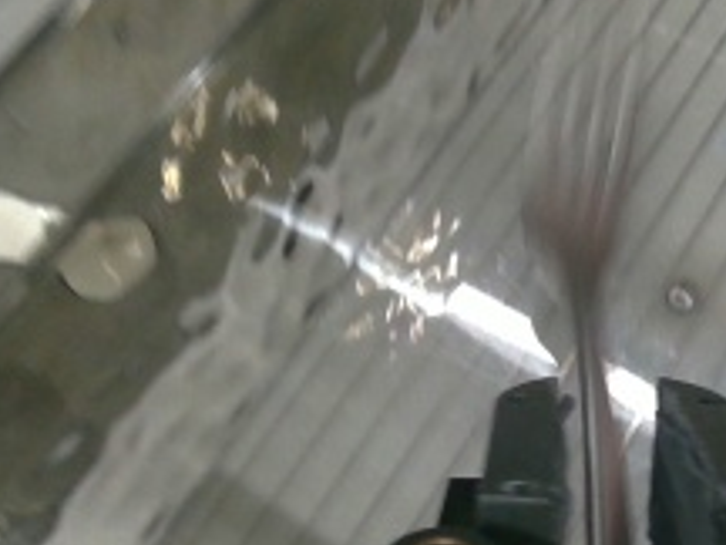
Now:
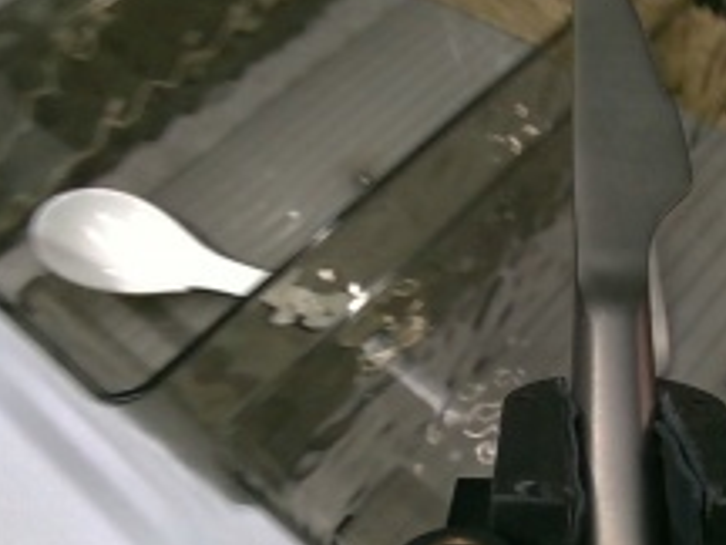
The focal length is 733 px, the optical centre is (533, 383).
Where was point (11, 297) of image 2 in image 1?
out of view
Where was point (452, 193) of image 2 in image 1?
[183, 40]
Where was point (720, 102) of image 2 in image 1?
out of view
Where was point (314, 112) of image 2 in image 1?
out of view
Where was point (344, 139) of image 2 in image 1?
out of view
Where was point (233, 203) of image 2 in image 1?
out of view
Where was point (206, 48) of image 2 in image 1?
out of view
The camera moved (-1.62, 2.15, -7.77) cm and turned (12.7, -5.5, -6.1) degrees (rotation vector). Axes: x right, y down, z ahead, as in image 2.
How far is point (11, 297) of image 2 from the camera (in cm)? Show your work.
In image 1: out of view, so can't triangulate
Depth ≈ 29.2 cm
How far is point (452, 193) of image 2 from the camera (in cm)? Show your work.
In image 1: (183, 40)
Lens distortion: small
Corrected for the turn = (183, 40) rotated by (-12.7, 5.5, 6.1) degrees = (314, 203)
Disparity in x = 314 − 452 = -138 px
Pixels from centre = 314 − 533 = -219 px
Depth = (focal length × move right − pixels from centre × move ahead) / disparity = (733 × (-1.62) − (-219) × (-7.77)) / (-138) = (-1187.46 − 1701.63) / (-138) = -2889.09 / (-138) = 20.9 cm
